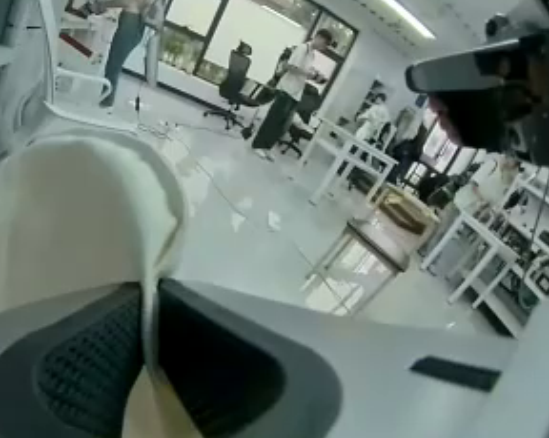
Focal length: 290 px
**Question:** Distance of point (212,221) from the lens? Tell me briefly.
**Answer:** Roughly 1.70 m.

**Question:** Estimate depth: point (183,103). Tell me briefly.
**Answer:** Close to 3.89 m.

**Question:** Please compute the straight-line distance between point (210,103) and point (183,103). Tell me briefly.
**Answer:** That's roughly 0.74 m.

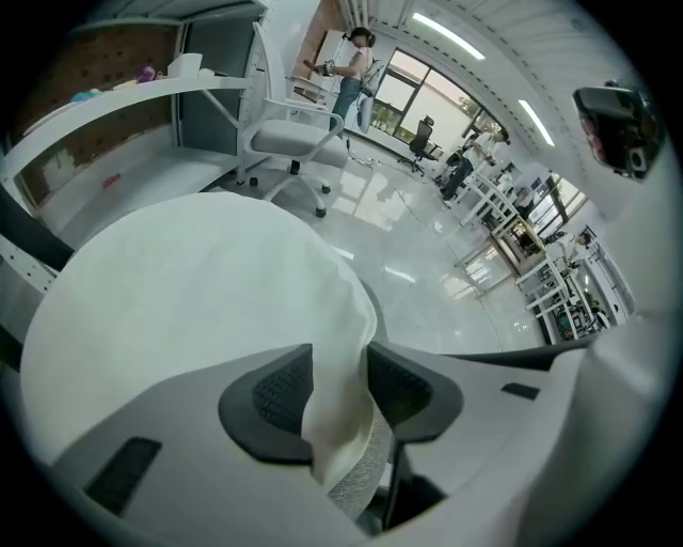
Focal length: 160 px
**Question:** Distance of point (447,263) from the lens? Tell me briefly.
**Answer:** Roughly 1.20 m.

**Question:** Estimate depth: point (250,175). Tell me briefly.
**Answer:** Close to 0.93 m.

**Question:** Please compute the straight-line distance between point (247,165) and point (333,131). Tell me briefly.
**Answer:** That's roughly 0.69 m.

